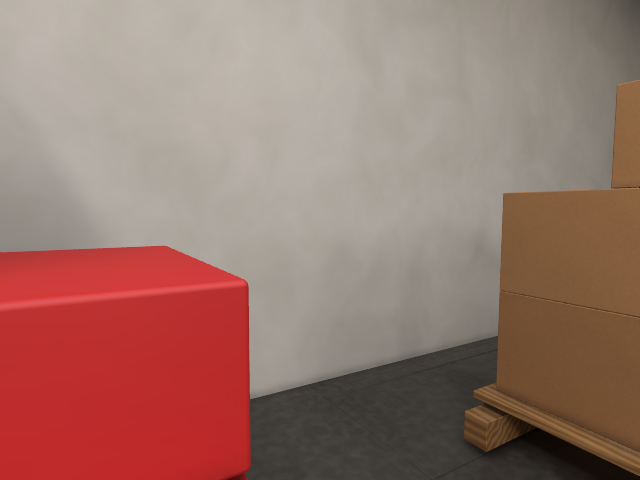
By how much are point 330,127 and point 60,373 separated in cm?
161.3

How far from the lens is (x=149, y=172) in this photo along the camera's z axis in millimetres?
1426

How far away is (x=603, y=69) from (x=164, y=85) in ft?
10.604

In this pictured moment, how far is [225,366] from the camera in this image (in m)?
0.419

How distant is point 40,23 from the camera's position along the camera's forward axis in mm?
1237

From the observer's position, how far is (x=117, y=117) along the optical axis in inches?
53.63

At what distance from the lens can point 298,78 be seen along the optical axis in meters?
1.705

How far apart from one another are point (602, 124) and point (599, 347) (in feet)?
8.760

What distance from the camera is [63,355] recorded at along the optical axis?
0.343 m

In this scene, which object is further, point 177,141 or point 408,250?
point 408,250

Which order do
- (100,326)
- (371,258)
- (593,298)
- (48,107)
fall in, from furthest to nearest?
1. (371,258)
2. (48,107)
3. (593,298)
4. (100,326)

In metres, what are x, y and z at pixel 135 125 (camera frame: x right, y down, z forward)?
(-0.649, -0.403, 1.393)

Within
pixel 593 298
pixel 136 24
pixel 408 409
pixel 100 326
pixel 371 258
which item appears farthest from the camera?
pixel 371 258

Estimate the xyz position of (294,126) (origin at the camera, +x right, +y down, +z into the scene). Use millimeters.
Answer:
(-110, -490, 1710)

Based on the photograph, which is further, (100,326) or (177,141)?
(177,141)

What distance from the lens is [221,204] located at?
1.569 m

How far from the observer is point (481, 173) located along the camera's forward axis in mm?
2365

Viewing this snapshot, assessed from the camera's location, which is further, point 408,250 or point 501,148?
point 501,148

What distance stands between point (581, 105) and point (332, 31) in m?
2.159

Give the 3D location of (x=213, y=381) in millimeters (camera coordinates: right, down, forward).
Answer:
(-111, 148, 413)

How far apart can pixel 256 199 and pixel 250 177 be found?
9.3 cm

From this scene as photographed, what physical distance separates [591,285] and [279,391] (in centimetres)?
126.5

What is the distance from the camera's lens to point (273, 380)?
1.739 m
